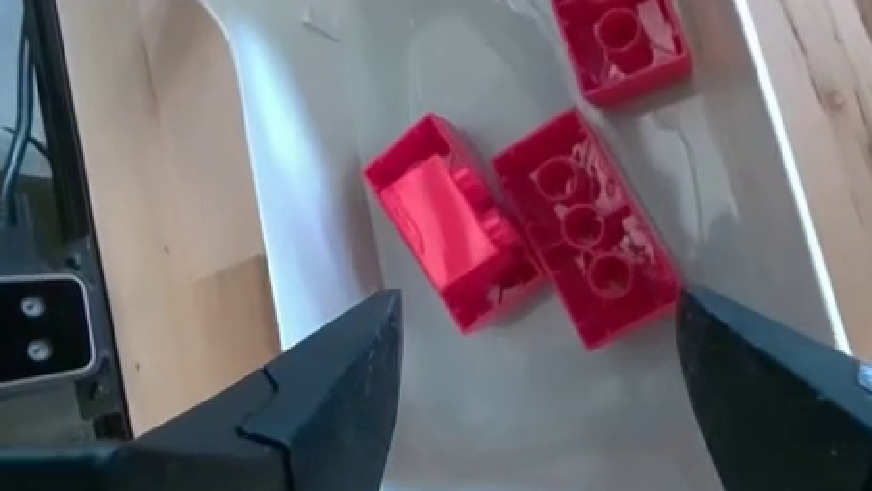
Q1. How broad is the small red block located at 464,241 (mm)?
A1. 29 millimeters

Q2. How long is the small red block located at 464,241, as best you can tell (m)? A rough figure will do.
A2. 0.06 meters

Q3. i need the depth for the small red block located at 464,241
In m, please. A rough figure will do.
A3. 0.18 meters

